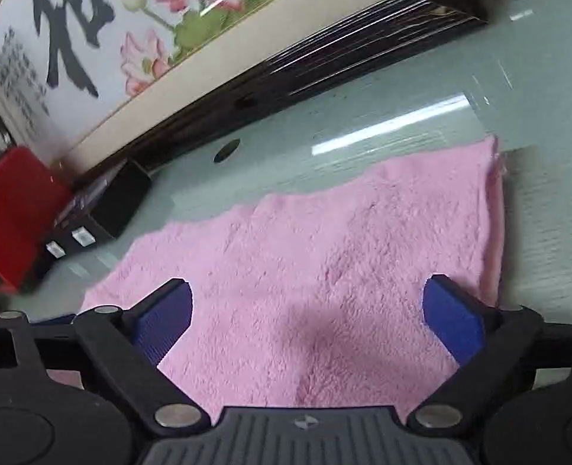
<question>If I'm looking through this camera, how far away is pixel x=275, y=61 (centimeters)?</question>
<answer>38.1</answer>
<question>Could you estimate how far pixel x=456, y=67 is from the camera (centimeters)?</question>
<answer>27.3</answer>
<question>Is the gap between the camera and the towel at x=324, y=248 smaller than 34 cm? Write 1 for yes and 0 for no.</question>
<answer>1</answer>
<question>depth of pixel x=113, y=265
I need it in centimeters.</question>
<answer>43.8</answer>
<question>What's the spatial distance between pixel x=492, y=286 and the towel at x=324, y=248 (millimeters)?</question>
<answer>87</answer>
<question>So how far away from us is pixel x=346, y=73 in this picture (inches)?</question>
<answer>14.2</answer>
